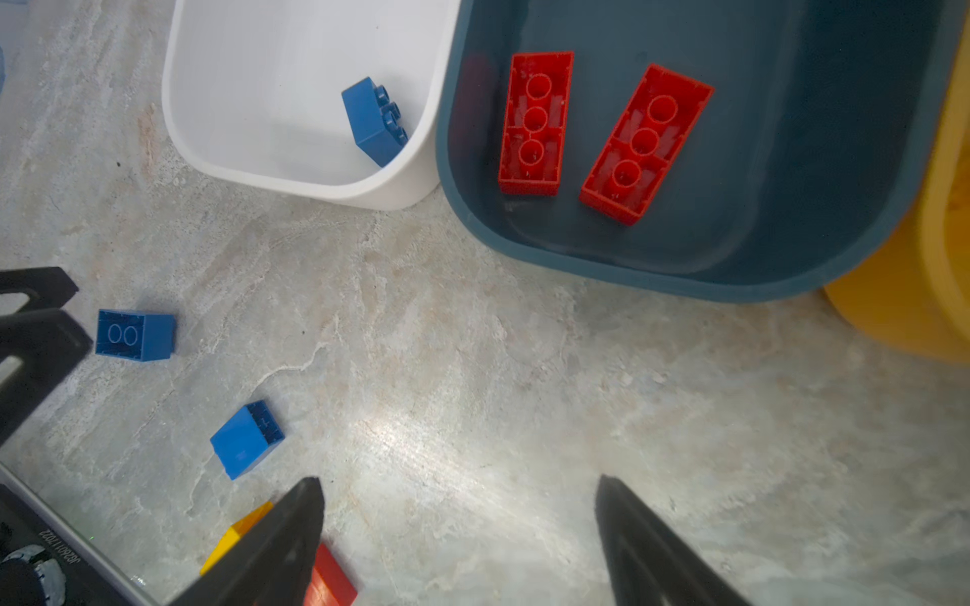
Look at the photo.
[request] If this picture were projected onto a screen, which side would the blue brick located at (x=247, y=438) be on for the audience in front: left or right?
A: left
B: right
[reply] A
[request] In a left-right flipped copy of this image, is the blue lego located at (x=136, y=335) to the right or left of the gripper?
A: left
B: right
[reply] B
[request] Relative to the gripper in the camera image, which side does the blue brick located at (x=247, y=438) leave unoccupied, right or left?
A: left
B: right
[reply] B
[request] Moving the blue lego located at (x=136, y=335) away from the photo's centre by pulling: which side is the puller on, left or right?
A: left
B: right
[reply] A
